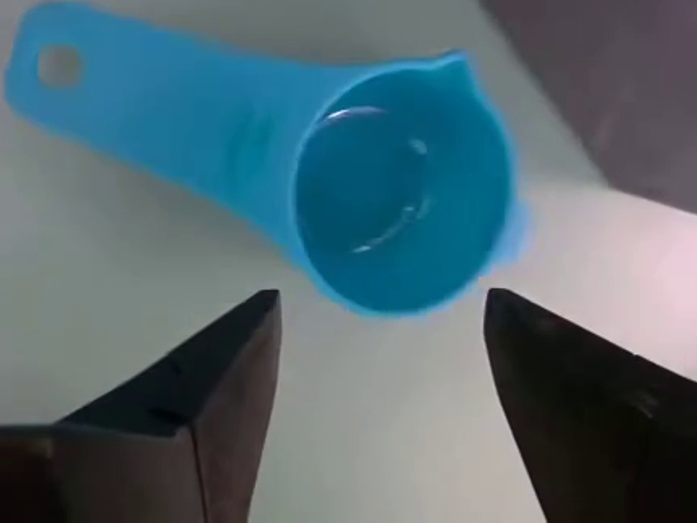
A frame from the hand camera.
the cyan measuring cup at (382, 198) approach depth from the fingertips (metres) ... 0.076
